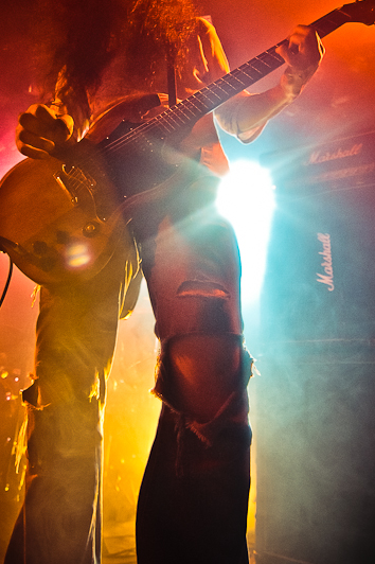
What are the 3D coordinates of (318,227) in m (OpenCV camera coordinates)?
(0.70, -0.31, 2.16)

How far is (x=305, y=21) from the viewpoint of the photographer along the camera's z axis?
7.76 feet

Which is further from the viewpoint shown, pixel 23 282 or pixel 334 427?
pixel 23 282

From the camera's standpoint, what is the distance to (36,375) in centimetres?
115

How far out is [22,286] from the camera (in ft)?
10.7

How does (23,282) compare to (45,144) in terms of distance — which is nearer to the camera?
(45,144)

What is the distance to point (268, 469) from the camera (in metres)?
2.21

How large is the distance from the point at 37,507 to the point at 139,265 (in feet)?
2.27

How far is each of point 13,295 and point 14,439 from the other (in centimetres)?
109

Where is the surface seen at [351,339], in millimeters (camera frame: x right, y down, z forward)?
(751, 252, 1931)

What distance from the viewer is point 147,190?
111 centimetres

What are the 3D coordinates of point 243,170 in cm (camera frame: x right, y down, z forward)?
(46, -94, 321)

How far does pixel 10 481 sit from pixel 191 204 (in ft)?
7.43

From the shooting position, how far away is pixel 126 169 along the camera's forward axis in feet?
3.67

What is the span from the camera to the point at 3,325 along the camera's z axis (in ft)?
9.58

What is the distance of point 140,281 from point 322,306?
1.10 meters

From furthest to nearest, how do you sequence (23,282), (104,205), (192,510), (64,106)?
(23,282), (64,106), (104,205), (192,510)

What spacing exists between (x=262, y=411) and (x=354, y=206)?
1204 mm

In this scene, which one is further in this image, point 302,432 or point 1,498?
point 1,498

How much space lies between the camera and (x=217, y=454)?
0.92 metres

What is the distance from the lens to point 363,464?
5.87 ft

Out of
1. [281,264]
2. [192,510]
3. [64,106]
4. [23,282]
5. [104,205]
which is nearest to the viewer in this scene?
[192,510]

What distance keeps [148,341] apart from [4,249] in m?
2.30
